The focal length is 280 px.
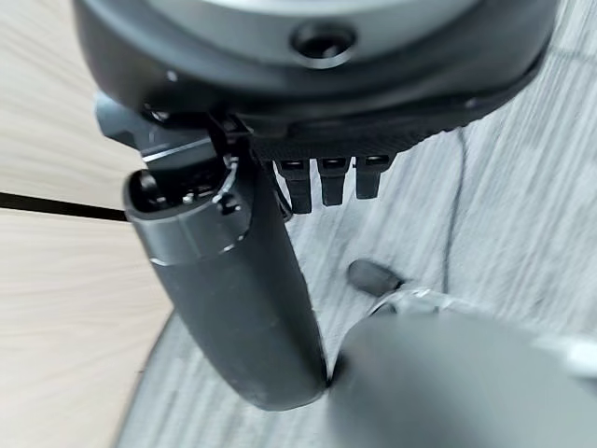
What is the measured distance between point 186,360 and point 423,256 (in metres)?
0.594

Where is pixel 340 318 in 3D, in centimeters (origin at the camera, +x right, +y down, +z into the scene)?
(8.9, 18.5, 60.0)

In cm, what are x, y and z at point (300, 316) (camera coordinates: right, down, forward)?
(0.1, 2.5, 8.5)

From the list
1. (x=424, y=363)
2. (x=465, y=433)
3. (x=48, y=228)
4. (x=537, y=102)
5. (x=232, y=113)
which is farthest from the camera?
(x=537, y=102)

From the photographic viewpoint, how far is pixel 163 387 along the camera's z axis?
0.685 metres

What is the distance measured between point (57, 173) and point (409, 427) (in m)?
0.468

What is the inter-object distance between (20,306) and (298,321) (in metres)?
0.477

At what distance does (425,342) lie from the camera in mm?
136

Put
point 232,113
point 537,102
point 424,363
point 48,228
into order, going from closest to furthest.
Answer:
point 232,113
point 424,363
point 48,228
point 537,102

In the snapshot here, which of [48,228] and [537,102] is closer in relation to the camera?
[48,228]

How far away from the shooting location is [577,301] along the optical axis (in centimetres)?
51.9

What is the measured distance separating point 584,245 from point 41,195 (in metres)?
0.882

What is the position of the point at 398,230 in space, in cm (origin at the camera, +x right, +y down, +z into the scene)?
(20.8, -0.6, 57.9)

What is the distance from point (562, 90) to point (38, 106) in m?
0.836

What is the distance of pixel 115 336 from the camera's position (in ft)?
1.882

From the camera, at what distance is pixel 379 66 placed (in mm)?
46

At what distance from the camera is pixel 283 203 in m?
0.130

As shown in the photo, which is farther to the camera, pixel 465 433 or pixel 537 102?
pixel 537 102

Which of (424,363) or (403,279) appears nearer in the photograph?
(424,363)

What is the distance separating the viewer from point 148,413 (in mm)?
626

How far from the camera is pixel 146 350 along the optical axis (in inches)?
26.47

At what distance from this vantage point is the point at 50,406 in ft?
1.623

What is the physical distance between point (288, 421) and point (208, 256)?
691mm
